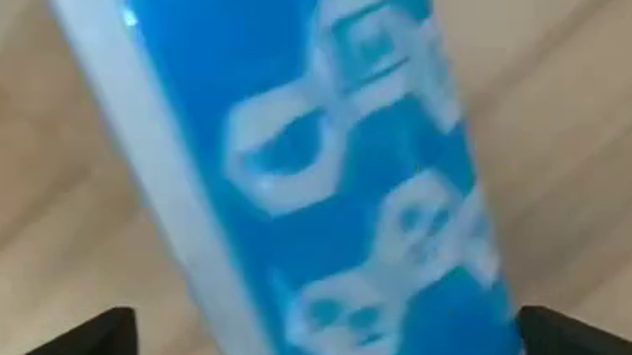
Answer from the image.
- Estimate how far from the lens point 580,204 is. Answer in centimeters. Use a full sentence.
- The camera is separated from point 580,204 by 12.3 centimeters.
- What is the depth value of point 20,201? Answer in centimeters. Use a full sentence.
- The z-distance from the camera to point 20,201 is 10.5 centimeters.
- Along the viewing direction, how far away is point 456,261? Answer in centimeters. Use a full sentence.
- From the lens, point 456,261 is about 8.5 centimeters away.
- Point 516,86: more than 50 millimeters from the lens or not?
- Yep
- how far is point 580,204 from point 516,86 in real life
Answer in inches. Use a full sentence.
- Point 516,86 and point 580,204 sit about 1.1 inches from each other.
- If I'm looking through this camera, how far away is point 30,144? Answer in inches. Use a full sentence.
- The depth of point 30,144 is 4.1 inches.
